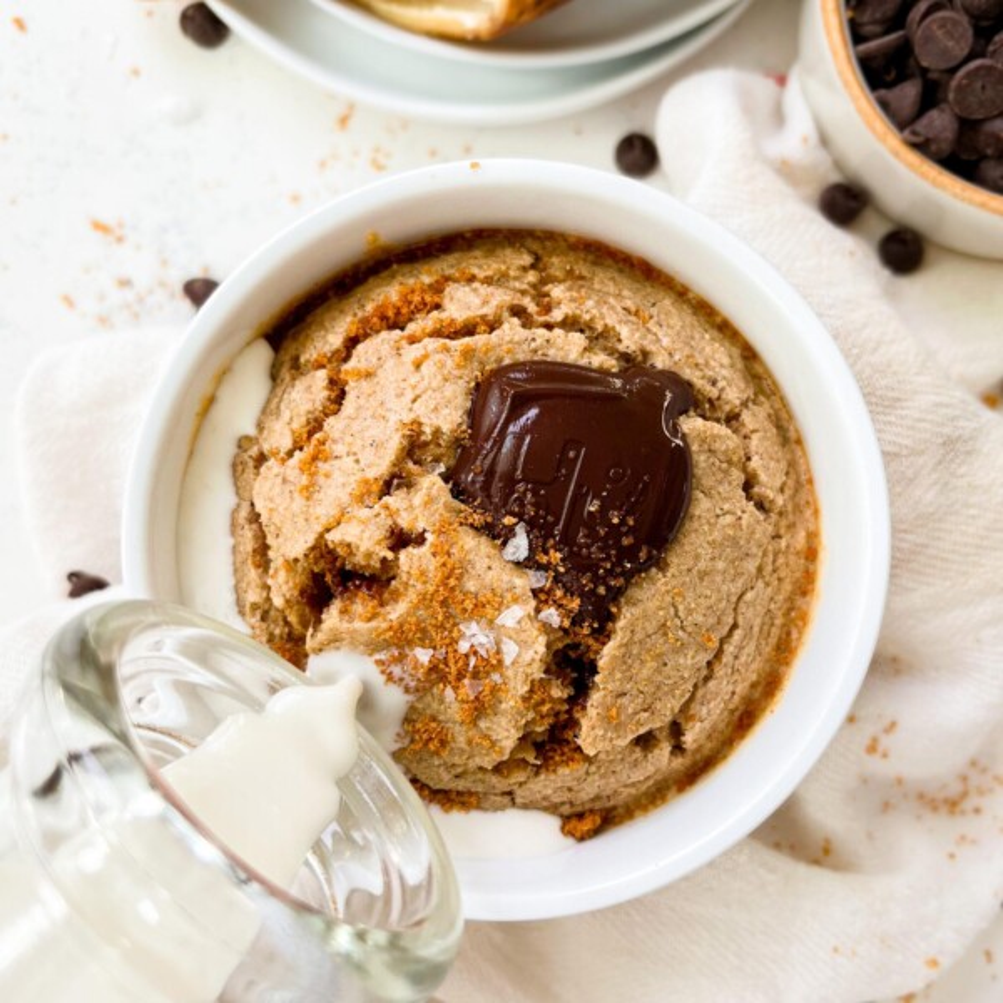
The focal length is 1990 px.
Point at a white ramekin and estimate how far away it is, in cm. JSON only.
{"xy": [778, 348], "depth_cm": 29.8}
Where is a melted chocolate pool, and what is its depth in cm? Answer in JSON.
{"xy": [579, 468], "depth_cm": 27.5}
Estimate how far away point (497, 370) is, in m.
0.28
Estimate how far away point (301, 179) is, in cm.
35.1
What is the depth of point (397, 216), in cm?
29.6
